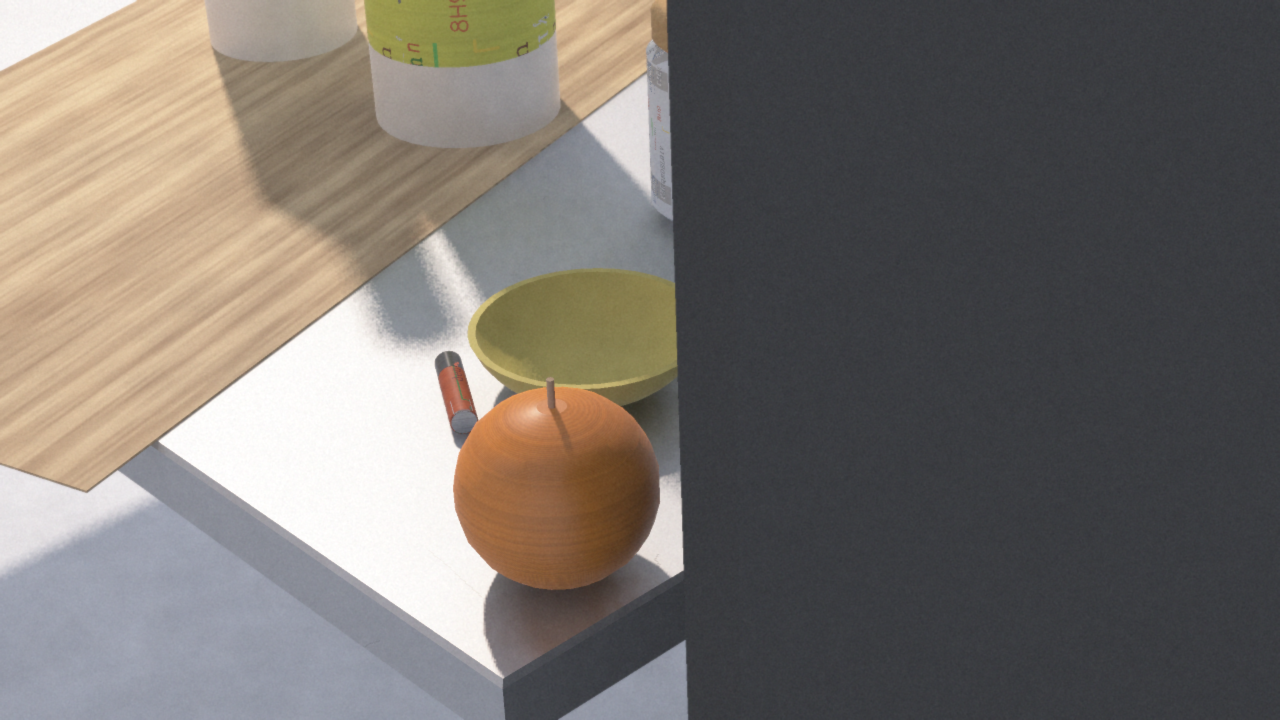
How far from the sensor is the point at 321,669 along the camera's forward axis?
1655 mm

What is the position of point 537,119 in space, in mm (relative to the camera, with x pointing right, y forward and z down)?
(-48, 1014, -112)

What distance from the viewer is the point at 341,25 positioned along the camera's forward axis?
1109 millimetres

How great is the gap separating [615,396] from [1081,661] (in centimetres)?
19.4

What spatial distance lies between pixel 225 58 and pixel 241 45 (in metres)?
0.01

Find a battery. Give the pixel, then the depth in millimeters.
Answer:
(455, 392), 800 millimeters

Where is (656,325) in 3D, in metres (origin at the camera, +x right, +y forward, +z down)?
(0.006, 0.838, -0.013)

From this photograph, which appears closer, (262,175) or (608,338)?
(608,338)

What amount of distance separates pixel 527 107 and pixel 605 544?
36.8cm

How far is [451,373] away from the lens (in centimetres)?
81.2

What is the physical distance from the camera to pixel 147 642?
169.1cm

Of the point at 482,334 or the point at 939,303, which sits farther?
the point at 482,334

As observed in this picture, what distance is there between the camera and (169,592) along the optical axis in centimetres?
174.6

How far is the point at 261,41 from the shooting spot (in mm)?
1093

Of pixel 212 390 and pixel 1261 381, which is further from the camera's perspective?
pixel 212 390

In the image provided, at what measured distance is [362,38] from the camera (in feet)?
3.68

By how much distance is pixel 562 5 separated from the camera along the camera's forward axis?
1.15 meters

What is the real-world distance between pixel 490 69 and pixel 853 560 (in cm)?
46.8
